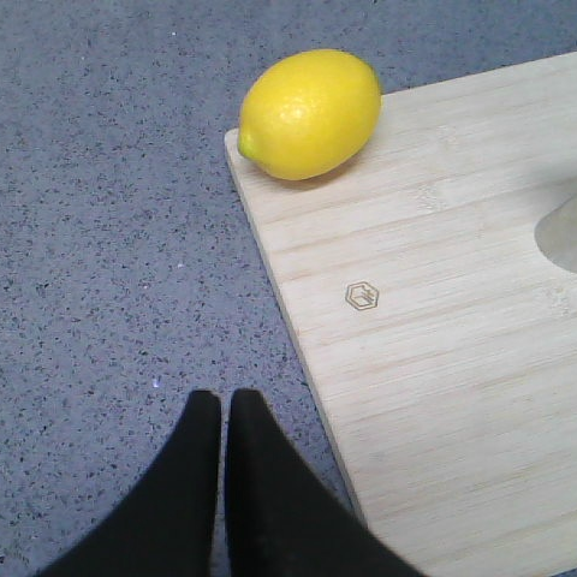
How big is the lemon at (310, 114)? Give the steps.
True span ≈ 7.5 cm
Endpoints: (241, 114), (378, 114)
Span in the image = 378 - 241 = 137 px
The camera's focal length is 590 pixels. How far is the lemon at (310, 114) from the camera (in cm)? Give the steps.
Depth = focal length × true span / span in the image = 590 × 7.5 / 137 = 32.3 cm
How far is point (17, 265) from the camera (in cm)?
35.0
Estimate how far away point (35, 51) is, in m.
0.457
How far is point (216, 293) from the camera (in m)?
0.333
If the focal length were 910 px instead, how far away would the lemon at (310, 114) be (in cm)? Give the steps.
Depth = focal length × true span / span in the image = 910 × 7.5 / 137 = 49.8 cm
